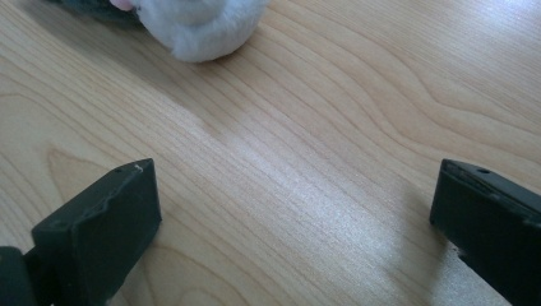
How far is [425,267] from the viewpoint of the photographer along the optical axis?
0.090m

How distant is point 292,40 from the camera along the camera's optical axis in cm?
13.5

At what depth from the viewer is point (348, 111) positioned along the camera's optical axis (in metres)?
0.117

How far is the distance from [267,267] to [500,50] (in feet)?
0.482

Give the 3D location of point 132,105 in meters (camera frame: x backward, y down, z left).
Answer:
(-0.119, -0.020, 0.059)

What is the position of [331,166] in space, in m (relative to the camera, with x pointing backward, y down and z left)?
(-0.105, 0.005, -0.023)

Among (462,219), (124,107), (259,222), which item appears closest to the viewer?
(462,219)

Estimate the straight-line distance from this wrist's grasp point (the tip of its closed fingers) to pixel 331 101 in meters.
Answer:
0.034

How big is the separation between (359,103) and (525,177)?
0.218ft

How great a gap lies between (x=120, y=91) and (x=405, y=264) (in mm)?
131

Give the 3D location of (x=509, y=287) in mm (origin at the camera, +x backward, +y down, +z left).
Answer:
(-62, 30, -53)

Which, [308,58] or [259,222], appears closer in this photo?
[259,222]

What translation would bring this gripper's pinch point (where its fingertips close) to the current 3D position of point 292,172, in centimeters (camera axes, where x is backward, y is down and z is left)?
(0.8, 0.1, 0.0)

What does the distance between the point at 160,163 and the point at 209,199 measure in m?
0.025

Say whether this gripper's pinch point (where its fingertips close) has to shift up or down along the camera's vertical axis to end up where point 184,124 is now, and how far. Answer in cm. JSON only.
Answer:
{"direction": "up", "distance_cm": 1.8}

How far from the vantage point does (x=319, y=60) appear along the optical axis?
0.129m

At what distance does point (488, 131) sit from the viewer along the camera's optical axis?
112 millimetres

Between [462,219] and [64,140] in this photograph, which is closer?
[462,219]

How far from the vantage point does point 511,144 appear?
0.109 m

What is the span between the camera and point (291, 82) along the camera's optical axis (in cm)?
12.4

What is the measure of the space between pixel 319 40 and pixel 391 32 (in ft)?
0.119

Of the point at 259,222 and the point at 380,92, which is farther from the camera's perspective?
the point at 380,92

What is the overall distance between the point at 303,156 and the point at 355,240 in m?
0.035

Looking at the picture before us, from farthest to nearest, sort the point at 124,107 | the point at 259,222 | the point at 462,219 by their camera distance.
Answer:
the point at 124,107
the point at 259,222
the point at 462,219

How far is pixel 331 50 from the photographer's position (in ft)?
0.433

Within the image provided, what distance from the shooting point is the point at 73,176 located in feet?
0.342

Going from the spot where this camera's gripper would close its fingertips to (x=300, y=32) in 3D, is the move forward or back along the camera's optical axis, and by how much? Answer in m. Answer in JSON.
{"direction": "forward", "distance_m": 0.025}
